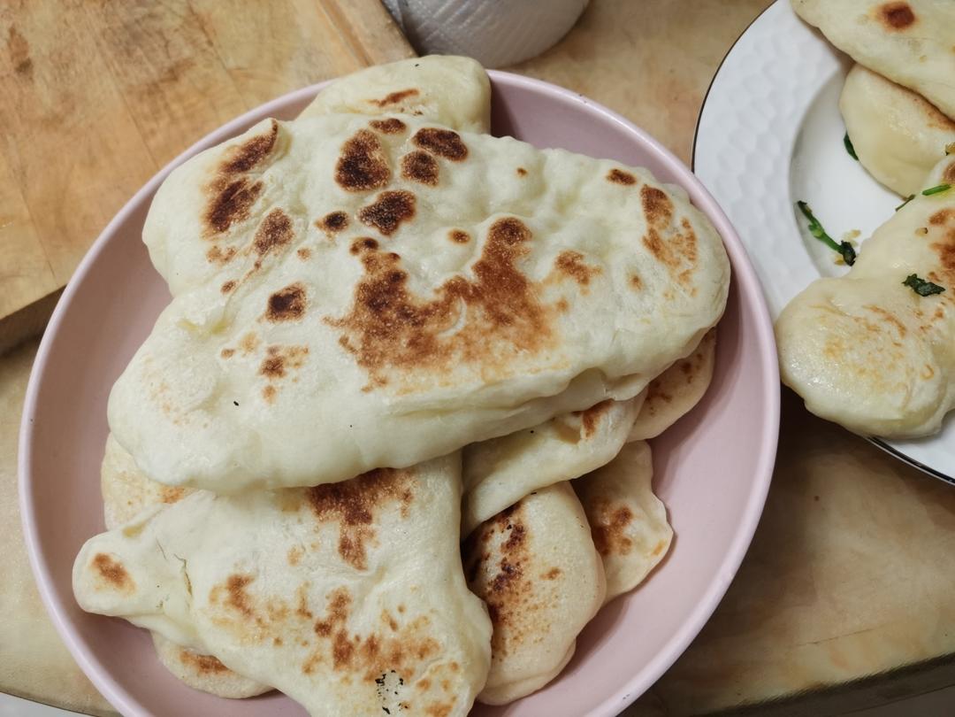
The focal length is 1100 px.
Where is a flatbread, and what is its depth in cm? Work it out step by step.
Pixel: (401, 301)
Edges: (133, 358), (720, 243)
Size in pixels = √((720 − 133)² + (358 − 243)²) = 598 px
Physical size ≈ 17.9 cm
Distance from the camera = focal length × physical size ÷ size in pixels = 1100 × 17.9 ÷ 598 = 32.9 cm
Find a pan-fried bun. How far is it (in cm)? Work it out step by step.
Pixel: (535, 588)
Edges: (515, 699), (548, 487)
Size in pixels = √((548 − 515)² + (699 − 487)²) = 215 px
Physical size ≈ 6.7 cm
Distance from the camera = focal length × physical size ÷ size in pixels = 1100 × 6.7 ÷ 215 = 34.3 cm
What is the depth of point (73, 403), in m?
0.395
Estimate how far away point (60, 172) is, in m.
0.473
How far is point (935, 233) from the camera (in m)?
0.408
